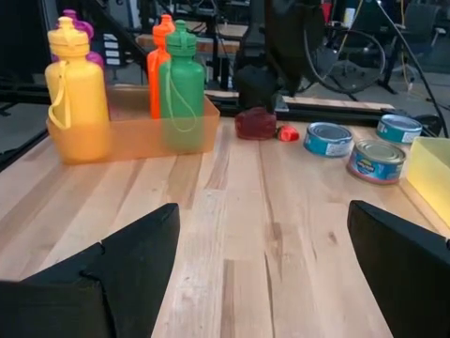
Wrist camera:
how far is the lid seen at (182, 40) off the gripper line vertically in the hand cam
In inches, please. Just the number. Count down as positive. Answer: -3
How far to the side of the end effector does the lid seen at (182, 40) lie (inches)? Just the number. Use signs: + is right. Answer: -4
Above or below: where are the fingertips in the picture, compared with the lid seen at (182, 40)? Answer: below
